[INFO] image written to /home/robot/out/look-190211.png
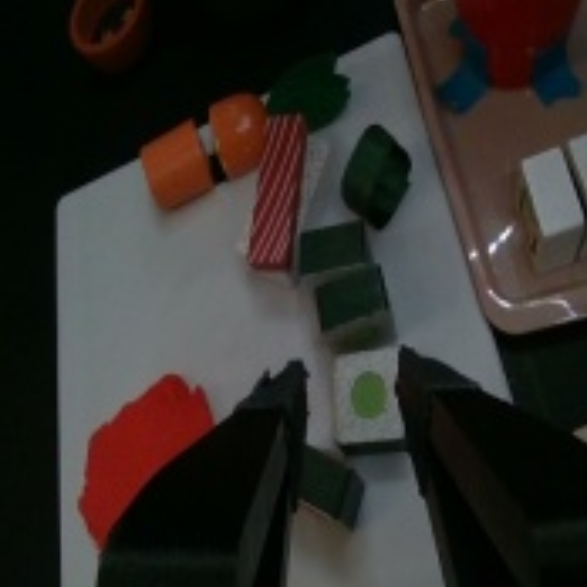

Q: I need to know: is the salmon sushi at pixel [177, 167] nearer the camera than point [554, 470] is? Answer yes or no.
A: no
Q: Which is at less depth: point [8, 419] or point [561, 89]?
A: point [561, 89]
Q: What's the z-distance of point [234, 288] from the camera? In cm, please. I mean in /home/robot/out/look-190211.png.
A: 34.3
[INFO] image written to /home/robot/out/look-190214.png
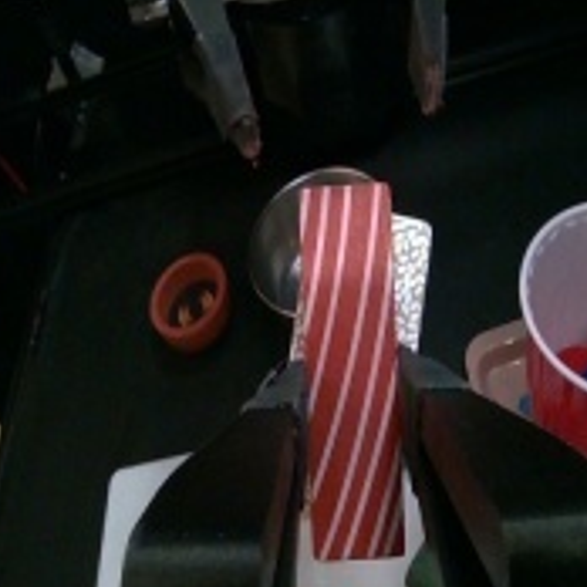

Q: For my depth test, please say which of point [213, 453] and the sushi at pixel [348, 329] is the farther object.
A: sushi at pixel [348, 329]
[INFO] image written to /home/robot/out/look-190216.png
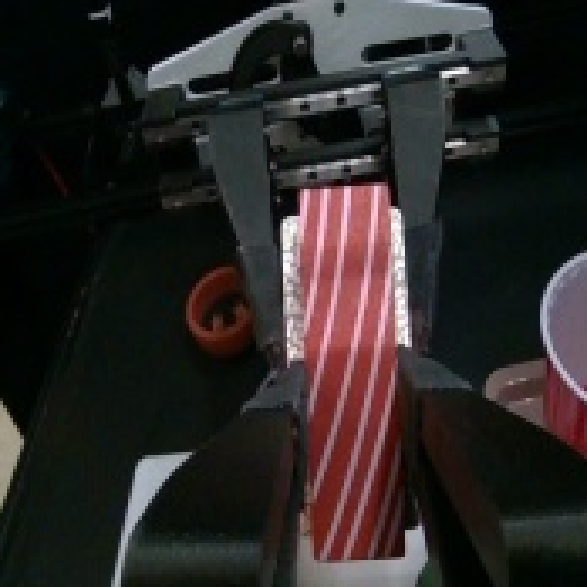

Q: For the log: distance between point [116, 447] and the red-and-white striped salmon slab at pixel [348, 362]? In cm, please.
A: 36.1
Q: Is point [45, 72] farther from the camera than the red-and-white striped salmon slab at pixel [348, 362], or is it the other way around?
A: point [45, 72]
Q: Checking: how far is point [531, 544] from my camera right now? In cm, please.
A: 6.9
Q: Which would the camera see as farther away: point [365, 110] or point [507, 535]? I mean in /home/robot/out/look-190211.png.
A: point [365, 110]
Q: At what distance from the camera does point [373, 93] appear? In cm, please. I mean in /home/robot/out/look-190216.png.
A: 22.0
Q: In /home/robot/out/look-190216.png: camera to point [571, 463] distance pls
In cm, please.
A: 8.1
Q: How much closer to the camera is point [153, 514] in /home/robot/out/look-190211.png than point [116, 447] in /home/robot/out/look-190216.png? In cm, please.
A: 36.9
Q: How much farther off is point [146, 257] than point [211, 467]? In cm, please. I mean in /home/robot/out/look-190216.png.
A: 50.2
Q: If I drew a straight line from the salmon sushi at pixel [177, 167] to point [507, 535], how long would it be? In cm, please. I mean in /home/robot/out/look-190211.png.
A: 31.3
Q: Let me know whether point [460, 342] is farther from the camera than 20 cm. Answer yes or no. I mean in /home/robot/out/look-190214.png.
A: yes
